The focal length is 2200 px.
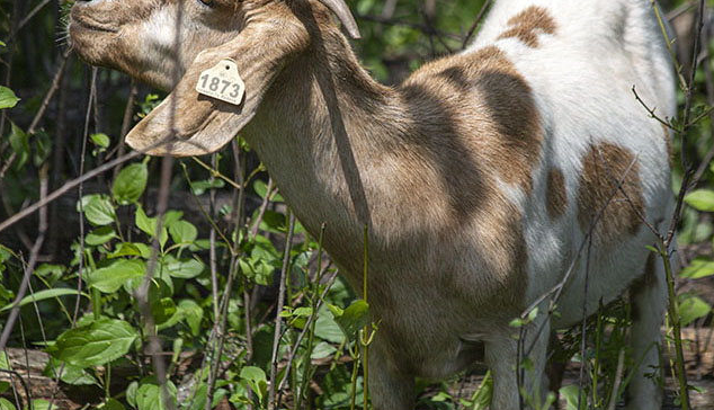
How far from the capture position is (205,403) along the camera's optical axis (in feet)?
20.2

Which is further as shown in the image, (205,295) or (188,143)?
(205,295)

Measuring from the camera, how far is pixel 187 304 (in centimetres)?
679

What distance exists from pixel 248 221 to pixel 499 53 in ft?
4.77

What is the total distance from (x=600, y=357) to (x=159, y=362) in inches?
119

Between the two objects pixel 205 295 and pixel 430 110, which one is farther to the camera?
pixel 205 295

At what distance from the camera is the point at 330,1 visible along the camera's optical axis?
4.89 metres

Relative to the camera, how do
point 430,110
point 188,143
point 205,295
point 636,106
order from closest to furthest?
point 188,143 < point 430,110 < point 636,106 < point 205,295

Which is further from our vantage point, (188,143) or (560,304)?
(560,304)

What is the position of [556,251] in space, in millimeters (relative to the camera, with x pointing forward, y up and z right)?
(5737, -122, 522)

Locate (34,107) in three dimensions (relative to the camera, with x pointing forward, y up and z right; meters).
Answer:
(7.74, 0.34, -1.13)

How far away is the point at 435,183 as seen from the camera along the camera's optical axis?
538 centimetres

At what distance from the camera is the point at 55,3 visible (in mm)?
7788

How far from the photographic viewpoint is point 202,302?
738 cm

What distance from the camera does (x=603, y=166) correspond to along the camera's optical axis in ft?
19.2

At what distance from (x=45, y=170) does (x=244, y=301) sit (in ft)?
3.28

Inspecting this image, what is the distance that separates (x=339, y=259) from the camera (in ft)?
17.9

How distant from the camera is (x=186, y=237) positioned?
6.25 m

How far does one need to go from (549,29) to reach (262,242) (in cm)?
111

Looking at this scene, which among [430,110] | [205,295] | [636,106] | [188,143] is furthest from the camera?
[205,295]

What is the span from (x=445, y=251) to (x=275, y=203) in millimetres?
2976

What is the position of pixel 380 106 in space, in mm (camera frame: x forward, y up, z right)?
(5384, 241, 56)

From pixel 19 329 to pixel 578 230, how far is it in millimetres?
2164
